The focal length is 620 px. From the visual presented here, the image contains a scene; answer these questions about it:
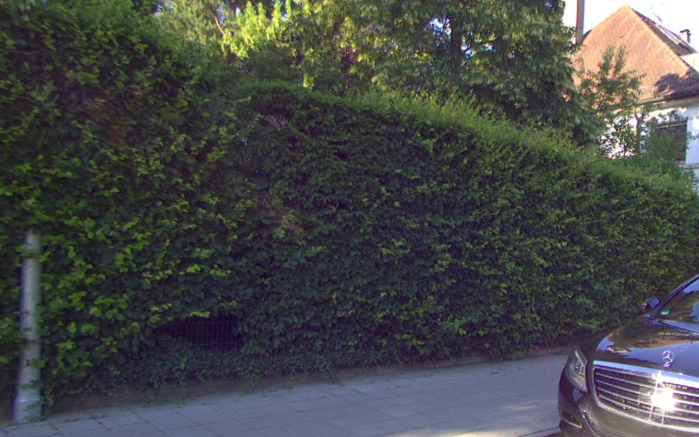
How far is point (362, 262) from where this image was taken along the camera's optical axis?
668 centimetres

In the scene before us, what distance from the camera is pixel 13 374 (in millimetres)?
4876

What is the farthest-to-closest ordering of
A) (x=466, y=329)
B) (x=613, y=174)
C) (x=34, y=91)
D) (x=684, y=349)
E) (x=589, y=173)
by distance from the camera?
(x=613, y=174)
(x=589, y=173)
(x=466, y=329)
(x=34, y=91)
(x=684, y=349)

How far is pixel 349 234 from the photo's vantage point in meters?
6.56

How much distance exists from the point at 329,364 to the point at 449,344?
1.86 meters

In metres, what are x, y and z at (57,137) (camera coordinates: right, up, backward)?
(-2.21, 0.58, -5.00)

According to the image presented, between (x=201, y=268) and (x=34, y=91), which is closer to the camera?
(x=34, y=91)

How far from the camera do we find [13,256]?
189 inches

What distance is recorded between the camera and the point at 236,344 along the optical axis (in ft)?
21.0

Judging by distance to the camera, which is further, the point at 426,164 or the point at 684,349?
the point at 426,164

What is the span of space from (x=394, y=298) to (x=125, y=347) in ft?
9.55

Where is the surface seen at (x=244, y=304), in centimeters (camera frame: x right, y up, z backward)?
(-99, -79, -597)

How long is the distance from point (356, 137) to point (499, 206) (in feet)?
7.10

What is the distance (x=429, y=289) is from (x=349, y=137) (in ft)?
6.49

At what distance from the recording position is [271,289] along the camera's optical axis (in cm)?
631

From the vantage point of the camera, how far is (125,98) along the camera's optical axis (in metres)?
5.20

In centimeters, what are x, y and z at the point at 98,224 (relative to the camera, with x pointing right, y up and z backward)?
(-198, -6, -515)

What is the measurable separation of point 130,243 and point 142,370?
1083 mm

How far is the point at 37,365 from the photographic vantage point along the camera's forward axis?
192 inches

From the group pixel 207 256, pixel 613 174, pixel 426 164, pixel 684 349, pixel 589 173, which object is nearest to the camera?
pixel 684 349

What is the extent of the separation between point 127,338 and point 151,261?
2.14 feet

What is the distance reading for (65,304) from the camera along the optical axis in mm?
4919

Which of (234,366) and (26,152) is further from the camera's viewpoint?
(234,366)
